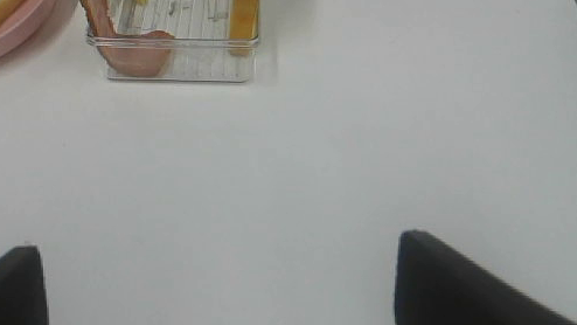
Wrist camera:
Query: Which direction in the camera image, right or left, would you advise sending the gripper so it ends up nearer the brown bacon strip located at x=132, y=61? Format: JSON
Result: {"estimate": "left"}
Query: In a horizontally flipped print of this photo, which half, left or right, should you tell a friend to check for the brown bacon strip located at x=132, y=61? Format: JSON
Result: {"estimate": "right"}
